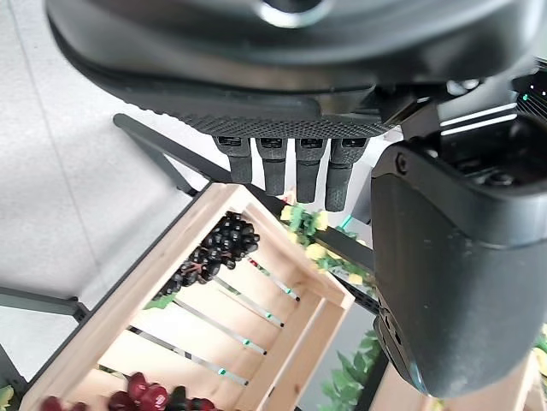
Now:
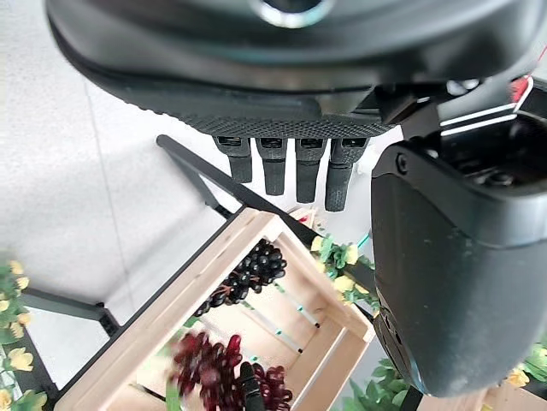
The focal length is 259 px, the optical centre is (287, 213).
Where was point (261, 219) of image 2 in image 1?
[226, 191]
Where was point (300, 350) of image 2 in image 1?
[282, 324]
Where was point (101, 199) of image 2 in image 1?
[58, 186]
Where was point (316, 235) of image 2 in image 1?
[286, 204]
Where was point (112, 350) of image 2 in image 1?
[81, 334]
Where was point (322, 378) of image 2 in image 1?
[304, 349]
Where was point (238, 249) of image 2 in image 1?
[203, 223]
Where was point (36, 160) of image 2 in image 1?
out of view
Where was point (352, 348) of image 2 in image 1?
[331, 317]
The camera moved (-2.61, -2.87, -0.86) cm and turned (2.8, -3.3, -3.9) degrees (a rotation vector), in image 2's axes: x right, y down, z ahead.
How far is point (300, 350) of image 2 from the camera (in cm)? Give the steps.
Match in image 1: (282, 324)
Lens distortion: small
Corrected for the turn = (282, 324) rotated by (-2.8, 3.3, 3.9) degrees = (289, 339)
Shift in x = 289 − 300 = -11 px
Pixels from centre = 289 − 287 = 2 px
Depth = (focal length × move right − pixels from centre × move ahead) ÷ shift = (259 × (-2.61) − 2 × (-0.86)) ÷ (-11) = (-675.99 − (-1.72)) ÷ (-11) = -674.27 ÷ (-11) = 61.3 cm
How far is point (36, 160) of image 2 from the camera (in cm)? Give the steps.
Match in image 1: out of view, so can't triangulate
Estimated depth ≈ 45.7 cm
